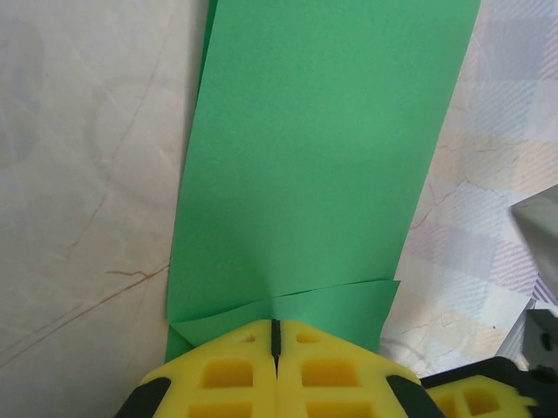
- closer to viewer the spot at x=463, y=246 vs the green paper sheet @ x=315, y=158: The green paper sheet @ x=315, y=158.
